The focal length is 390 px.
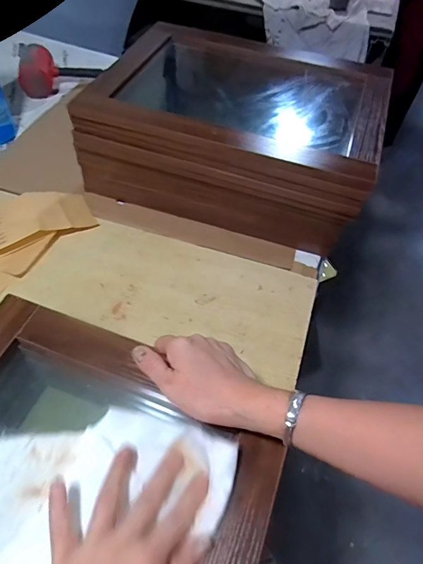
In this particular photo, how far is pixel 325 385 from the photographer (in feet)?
5.20

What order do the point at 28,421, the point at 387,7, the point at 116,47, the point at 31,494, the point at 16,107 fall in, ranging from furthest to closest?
the point at 116,47 → the point at 387,7 → the point at 16,107 → the point at 28,421 → the point at 31,494

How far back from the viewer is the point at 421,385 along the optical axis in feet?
5.23

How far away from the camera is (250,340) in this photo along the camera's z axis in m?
0.56

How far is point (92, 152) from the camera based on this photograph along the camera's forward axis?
2.165ft

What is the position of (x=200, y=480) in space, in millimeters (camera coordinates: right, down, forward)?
(-10, 173, 336)

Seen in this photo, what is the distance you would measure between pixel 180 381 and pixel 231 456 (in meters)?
0.08

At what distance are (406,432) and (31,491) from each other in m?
0.31

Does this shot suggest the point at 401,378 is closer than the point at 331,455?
No

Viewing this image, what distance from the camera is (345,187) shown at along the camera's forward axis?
52.9 centimetres

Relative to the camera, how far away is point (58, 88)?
98.6 cm

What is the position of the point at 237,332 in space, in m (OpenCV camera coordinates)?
(0.038, 0.075, 0.566)

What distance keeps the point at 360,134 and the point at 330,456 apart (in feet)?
1.56

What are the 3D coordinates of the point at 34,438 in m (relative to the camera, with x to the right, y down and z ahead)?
(-0.165, 0.146, 0.360)

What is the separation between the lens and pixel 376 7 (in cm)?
133.8

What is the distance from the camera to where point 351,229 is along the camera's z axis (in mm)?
1813

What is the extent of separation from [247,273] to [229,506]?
367 mm

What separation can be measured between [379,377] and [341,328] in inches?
9.81

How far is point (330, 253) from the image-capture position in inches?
69.88

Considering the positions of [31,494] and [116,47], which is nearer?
[31,494]

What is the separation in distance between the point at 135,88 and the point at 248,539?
762 millimetres

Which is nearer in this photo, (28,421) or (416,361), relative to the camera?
(28,421)

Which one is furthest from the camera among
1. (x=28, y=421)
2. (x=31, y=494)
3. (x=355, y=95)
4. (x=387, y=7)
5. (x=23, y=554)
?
(x=387, y=7)
